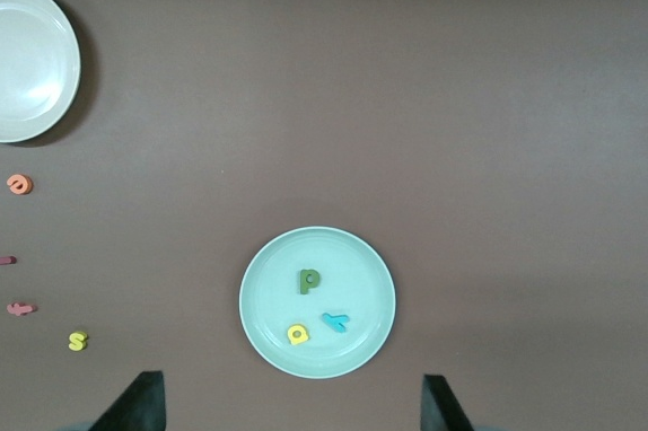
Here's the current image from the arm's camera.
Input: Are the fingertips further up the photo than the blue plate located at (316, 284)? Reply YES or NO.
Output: NO.
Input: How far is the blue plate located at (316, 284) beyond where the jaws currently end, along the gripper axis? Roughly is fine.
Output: 40 centimetres ahead.
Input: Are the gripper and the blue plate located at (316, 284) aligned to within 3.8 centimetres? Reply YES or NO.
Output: NO
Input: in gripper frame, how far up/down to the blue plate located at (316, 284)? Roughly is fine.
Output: You'd move 6 centimetres down.
